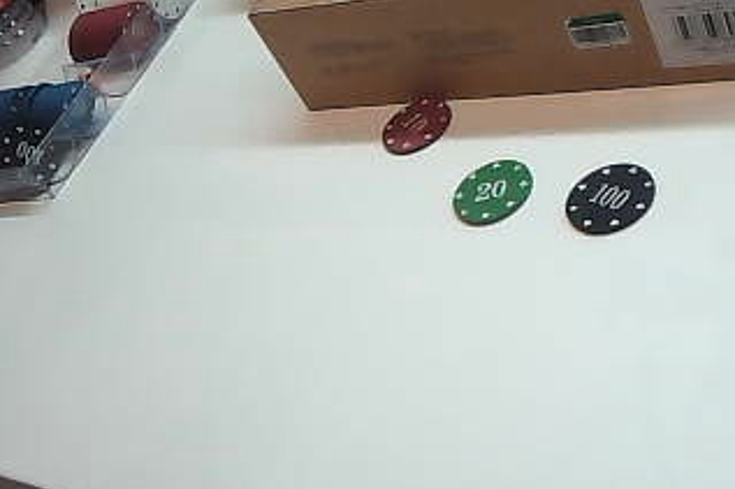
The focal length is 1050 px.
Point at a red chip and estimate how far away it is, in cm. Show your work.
Position in the image: (416, 123)
Edge pixels: (385, 146), (445, 107)
Apparent size = √((445 - 385)² + (146 - 107)²) = 72 px
Physical size ≈ 3.7 cm
Depth = focal length · physical size / apparent size = 1050 · 3.7 / 72 = 54.0 cm
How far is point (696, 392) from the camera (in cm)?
35.9
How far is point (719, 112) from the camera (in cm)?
44.8
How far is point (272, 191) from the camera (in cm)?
55.8
